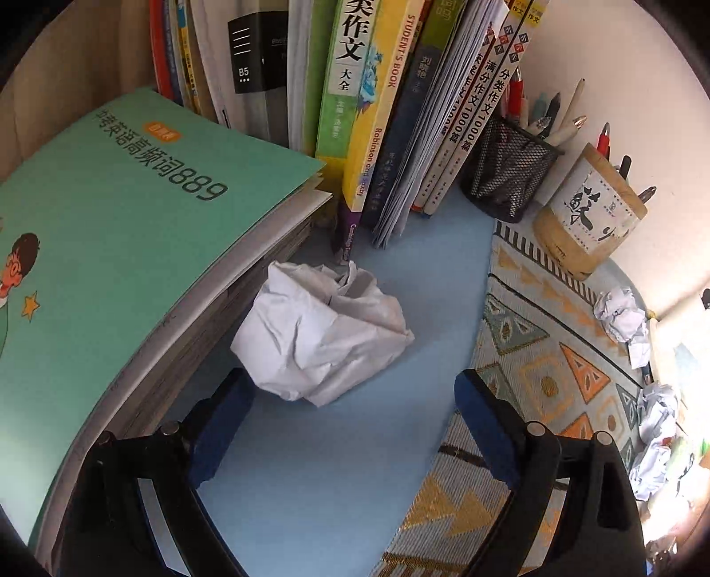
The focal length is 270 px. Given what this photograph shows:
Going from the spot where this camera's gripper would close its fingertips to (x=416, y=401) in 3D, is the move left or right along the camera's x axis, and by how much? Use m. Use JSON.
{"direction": "right", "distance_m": 0.032}

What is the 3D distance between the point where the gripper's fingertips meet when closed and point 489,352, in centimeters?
8.6

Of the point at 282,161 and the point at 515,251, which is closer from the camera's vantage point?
the point at 282,161

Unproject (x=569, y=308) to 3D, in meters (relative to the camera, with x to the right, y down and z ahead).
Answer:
(0.199, 0.011, 0.190)

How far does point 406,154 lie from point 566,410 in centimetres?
19.4

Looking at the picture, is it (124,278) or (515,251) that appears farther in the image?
(515,251)

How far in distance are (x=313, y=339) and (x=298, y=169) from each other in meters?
0.077

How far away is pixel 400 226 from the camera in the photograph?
6.56 inches

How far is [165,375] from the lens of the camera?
3.24 inches

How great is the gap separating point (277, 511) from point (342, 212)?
14.6cm

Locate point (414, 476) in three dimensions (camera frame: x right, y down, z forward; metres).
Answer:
(0.029, 0.082, 0.102)

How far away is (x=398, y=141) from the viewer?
11.4cm

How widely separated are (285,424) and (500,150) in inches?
10.49

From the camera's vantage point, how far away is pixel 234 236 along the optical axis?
90mm

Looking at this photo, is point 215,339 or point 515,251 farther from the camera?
point 515,251

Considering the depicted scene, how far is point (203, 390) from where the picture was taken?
0.360ft

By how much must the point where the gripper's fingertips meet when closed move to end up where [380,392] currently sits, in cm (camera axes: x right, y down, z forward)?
(1.4, 1.1, -0.7)

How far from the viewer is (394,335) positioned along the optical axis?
9.8 centimetres

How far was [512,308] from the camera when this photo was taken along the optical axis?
6.78 inches

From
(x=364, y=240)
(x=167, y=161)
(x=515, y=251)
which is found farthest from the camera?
(x=515, y=251)

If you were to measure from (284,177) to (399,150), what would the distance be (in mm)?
57

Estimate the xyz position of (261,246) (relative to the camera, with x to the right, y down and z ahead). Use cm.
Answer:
(-3.4, -1.9, 9.8)

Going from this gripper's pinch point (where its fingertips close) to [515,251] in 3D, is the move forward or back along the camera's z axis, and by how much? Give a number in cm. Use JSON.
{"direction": "forward", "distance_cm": 8.1}

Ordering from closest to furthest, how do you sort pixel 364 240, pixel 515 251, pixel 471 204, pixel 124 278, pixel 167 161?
pixel 124 278, pixel 167 161, pixel 364 240, pixel 515 251, pixel 471 204

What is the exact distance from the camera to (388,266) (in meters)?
0.168

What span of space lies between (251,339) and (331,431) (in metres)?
0.054

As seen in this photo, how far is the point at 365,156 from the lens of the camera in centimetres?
10.1
